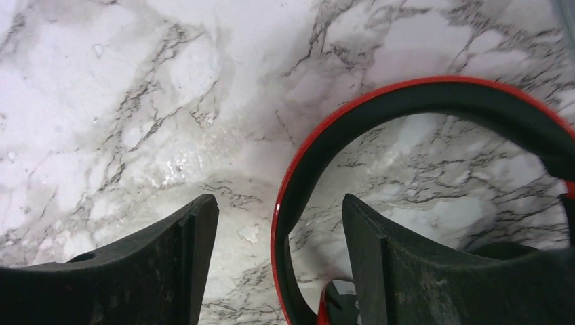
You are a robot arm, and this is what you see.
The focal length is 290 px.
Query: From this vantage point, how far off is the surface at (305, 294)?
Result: roughly 22 cm
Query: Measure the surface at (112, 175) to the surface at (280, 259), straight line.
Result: roughly 13 cm
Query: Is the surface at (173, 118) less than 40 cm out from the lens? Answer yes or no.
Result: yes
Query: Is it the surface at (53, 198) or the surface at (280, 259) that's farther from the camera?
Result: the surface at (53, 198)
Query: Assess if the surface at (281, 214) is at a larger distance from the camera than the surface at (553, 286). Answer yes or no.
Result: yes
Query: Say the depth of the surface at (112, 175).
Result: roughly 20 cm
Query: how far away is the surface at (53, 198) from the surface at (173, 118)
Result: roughly 11 cm
